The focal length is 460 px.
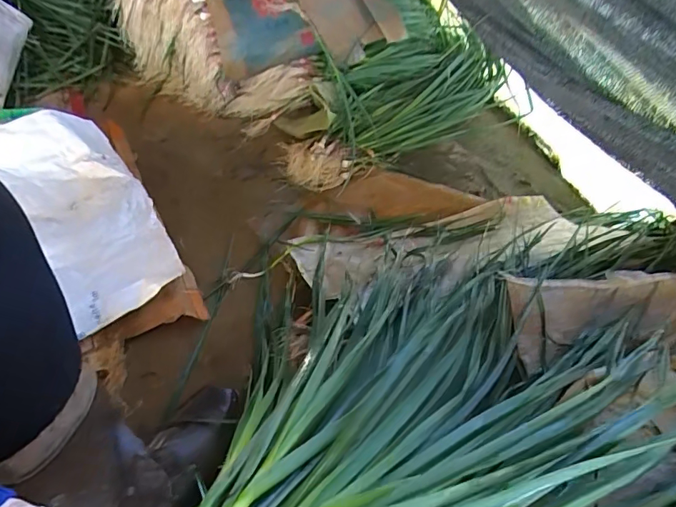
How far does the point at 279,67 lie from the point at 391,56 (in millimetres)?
259

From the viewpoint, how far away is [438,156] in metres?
1.006

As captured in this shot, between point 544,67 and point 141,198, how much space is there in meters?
0.756

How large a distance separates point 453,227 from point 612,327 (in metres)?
0.375

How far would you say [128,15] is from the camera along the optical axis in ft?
3.525

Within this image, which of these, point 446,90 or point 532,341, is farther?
point 446,90

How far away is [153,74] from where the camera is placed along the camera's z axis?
45.69 inches

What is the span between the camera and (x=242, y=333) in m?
0.738

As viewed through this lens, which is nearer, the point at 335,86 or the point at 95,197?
the point at 95,197

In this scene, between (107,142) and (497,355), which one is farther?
(107,142)

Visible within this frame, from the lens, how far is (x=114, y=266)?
734mm

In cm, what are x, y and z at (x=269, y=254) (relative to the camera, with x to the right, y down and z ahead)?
(-12.1, 0.2, 82.3)

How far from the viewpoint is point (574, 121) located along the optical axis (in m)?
0.777

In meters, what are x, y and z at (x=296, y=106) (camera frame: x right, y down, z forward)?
(-0.094, -0.337, 1.056)

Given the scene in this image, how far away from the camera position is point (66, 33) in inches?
45.70

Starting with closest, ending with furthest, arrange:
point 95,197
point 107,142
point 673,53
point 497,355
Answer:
1. point 497,355
2. point 673,53
3. point 95,197
4. point 107,142

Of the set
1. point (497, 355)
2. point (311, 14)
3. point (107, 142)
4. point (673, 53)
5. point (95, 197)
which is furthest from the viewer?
point (311, 14)

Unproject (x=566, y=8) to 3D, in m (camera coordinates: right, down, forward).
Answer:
(0.397, -0.425, 0.803)

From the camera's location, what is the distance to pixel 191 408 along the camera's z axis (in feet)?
1.966

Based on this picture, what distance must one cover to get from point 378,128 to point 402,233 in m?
0.274

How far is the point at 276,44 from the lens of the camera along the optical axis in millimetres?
1011

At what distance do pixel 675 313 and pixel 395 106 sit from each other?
0.664 m

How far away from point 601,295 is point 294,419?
42.0 centimetres
